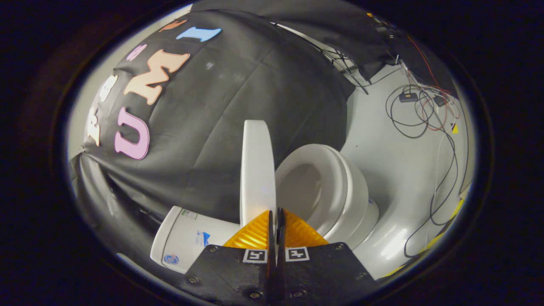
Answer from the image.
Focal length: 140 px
<question>Which is further off, the open bowl at (303,187) or the seat at (344,179)?</question>
<answer>the open bowl</answer>
<question>Which is further off, the white toilet lid at (257,170) or the spot at (335,154)?</question>
<answer>the spot at (335,154)</answer>
<question>Which is further off, the white tank at (187,238) or the spot at (165,96)?</question>
<answer>the spot at (165,96)</answer>
<question>Which is further off, the spot at (235,199) or the spot at (389,145)?</question>
<answer>the spot at (235,199)</answer>
<question>Which is further off, the spot at (315,253) or the spot at (283,79)?</question>
<answer>the spot at (283,79)</answer>
<question>How much distance separates the camera from the spot at (205,72)? (Unit: inches)</question>
<answer>19.9 inches</answer>
<question>Say how far the open bowl at (303,187) is from the seat at (344,179). (Unit: inches)</question>
<answer>7.5 inches</answer>
